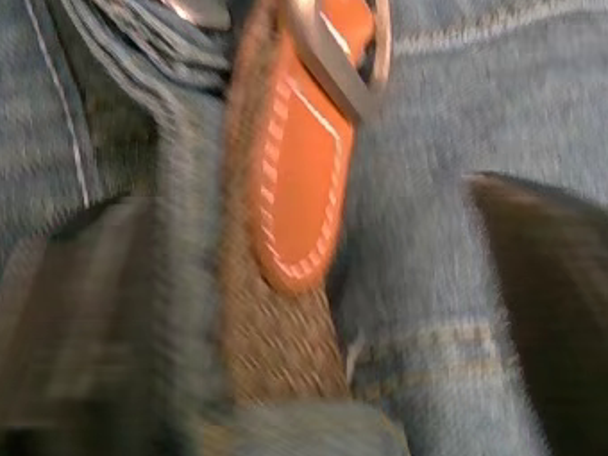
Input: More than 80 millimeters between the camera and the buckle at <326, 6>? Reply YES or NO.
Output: YES
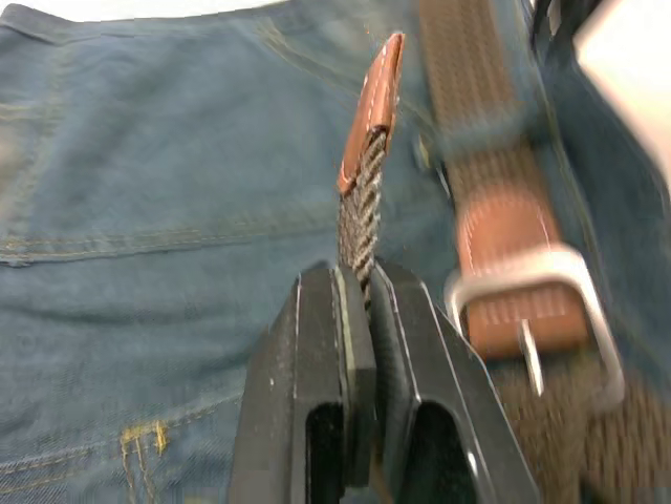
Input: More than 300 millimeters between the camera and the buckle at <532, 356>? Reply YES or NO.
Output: NO
